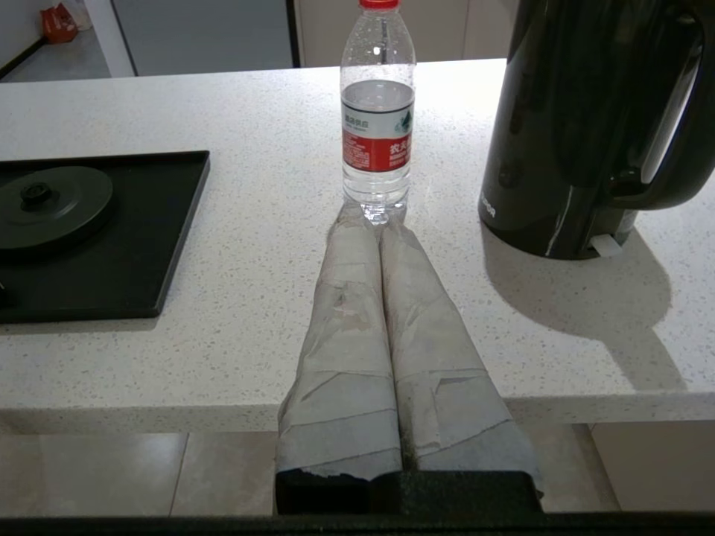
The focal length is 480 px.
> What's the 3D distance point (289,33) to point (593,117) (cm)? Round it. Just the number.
164
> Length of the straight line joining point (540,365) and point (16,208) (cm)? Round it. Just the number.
49
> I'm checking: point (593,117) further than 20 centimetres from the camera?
yes
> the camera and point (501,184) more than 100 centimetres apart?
no
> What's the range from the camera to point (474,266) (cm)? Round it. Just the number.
41
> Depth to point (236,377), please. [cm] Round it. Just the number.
34
